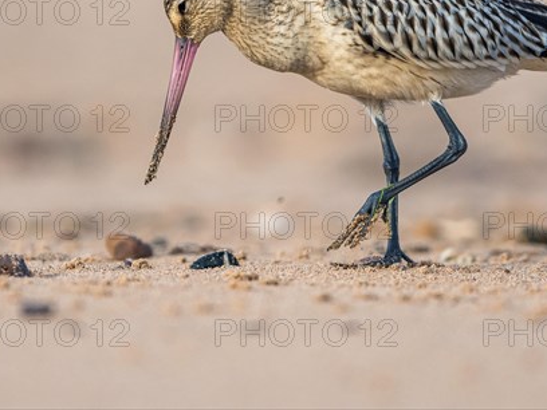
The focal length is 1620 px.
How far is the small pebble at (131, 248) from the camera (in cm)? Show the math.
Opposite edges: (106, 250), (151, 246)
True size: about 29.5 cm
Size in pixels = sqrt((151 - 106)^2 + (250 - 246)^2) = 45 px
Depth = focal length * true size / size in pixels = 1620 * 29.5 / 45 = 1062.0 cm
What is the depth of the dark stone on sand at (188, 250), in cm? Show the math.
Opposite edges: (169, 249), (215, 249)
True size: about 31.6 cm
Size in pixels = 215 - 169 = 46 px
Depth = focal length * true size / size in pixels = 1620 * 31.6 / 46 = 1112.9 cm
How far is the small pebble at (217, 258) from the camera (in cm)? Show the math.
Opposite edges: (189, 266), (238, 261)
True size: about 29.1 cm
Size in pixels = sqrt((238 - 189)^2 + (266 - 261)^2) = 49 px
Depth = focal length * true size / size in pixels = 1620 * 29.1 / 49 = 962.1 cm
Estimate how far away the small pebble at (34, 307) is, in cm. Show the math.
Opposite edges: (20, 308), (53, 308)
True size: about 15.1 cm
Size in pixels = 53 - 20 = 33 px
Depth = focal length * true size / size in pixels = 1620 * 15.1 / 33 = 741.3 cm
